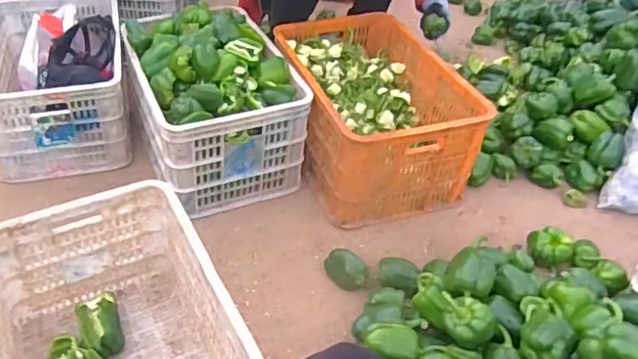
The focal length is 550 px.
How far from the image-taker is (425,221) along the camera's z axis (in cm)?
132.7

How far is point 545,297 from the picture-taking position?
102.4 cm

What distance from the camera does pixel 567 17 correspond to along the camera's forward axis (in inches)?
74.29

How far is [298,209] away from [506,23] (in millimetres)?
1074

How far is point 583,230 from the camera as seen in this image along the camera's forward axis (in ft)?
4.427

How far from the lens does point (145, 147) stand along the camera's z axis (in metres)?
1.367

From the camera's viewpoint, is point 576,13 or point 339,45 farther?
point 576,13

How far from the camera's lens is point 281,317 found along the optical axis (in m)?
1.102

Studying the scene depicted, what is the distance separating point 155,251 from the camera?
1.066 metres

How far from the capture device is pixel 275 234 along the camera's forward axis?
1242 mm

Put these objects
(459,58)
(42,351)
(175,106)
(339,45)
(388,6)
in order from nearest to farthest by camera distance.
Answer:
1. (42,351)
2. (175,106)
3. (339,45)
4. (388,6)
5. (459,58)

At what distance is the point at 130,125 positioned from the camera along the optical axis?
4.614 feet

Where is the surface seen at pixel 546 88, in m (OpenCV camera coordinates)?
(0.582, -0.244, 1.532)

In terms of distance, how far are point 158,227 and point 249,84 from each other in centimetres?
37.1

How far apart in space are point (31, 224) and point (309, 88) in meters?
0.637

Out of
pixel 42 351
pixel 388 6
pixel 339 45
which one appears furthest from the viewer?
pixel 388 6

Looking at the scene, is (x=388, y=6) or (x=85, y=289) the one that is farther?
(x=388, y=6)

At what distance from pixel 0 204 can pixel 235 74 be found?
64.5 centimetres

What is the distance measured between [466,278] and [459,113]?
17.28 inches

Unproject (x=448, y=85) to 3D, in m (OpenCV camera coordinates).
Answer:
(0.293, -0.222, 1.326)

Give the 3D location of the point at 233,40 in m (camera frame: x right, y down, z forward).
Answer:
(-0.198, -0.319, 1.218)

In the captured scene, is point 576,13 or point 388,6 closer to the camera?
point 388,6

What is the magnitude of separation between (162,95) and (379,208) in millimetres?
544
